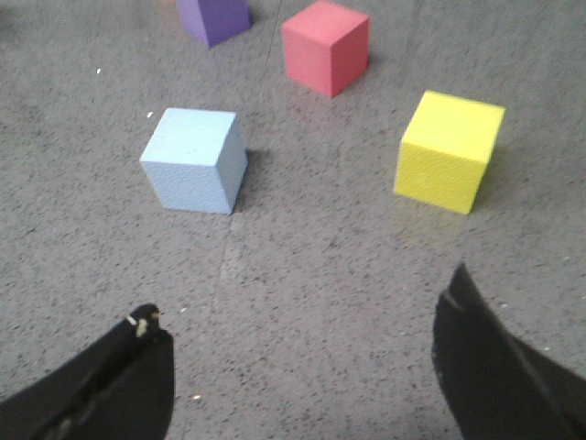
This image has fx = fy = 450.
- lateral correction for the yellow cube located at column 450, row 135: 0.110 m to the right.
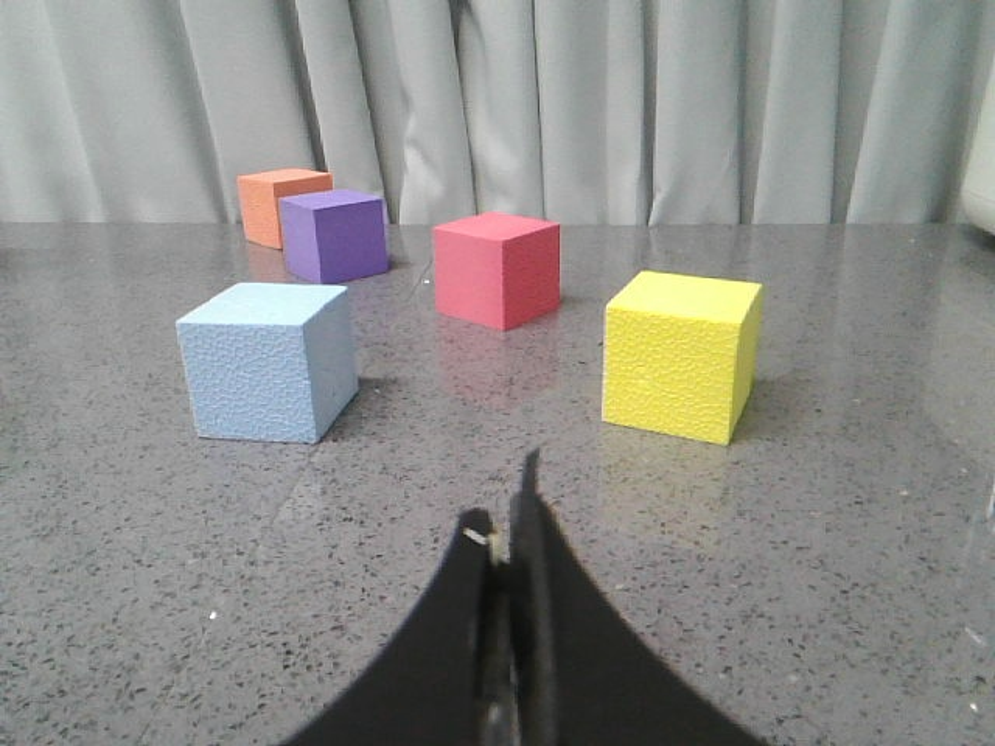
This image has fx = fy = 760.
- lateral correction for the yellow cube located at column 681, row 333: 0.078 m to the right.
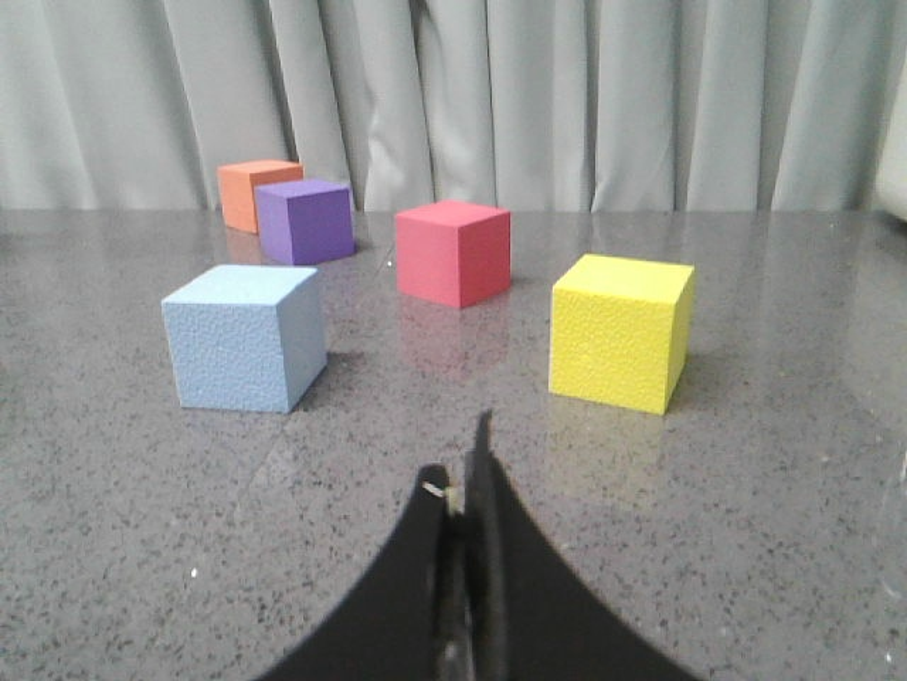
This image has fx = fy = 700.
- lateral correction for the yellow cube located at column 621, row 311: 0.078 m to the right.
